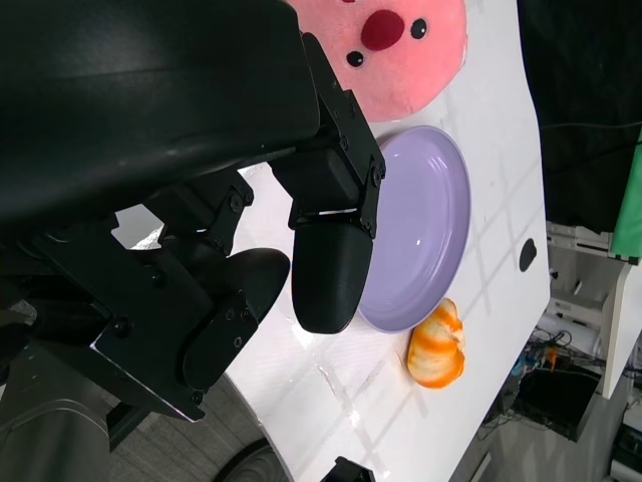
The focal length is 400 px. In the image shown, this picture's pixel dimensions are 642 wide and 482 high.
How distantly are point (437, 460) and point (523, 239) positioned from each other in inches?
14.72

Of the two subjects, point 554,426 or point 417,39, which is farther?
point 554,426

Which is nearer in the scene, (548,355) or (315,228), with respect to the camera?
(315,228)

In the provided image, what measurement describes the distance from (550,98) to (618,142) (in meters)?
0.16

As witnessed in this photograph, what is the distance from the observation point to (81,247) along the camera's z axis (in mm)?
73

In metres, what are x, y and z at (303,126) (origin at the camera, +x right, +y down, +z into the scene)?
(-0.005, -0.025, 0.088)

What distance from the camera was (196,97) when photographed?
6.3cm

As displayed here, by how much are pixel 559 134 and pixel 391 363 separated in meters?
0.68

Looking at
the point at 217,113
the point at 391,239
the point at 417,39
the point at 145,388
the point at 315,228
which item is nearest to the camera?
the point at 217,113

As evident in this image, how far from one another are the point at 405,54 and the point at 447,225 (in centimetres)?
26.6

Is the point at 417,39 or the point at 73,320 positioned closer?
the point at 73,320

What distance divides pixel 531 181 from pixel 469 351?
0.922 ft

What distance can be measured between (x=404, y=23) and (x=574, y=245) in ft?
3.28

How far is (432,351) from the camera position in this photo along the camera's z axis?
449 mm

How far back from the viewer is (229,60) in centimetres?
6.9

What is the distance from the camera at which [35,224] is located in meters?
0.06

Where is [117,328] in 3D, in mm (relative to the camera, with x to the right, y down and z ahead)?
(-44, 19, 84)

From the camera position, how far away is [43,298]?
7.7cm

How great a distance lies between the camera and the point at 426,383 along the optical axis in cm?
46.4

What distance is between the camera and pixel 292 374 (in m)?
0.35

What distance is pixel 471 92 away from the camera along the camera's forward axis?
0.45m

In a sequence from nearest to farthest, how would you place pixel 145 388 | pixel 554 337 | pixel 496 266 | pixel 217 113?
pixel 217 113, pixel 145 388, pixel 496 266, pixel 554 337

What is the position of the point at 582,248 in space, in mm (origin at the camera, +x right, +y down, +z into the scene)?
(646, 19, 996)
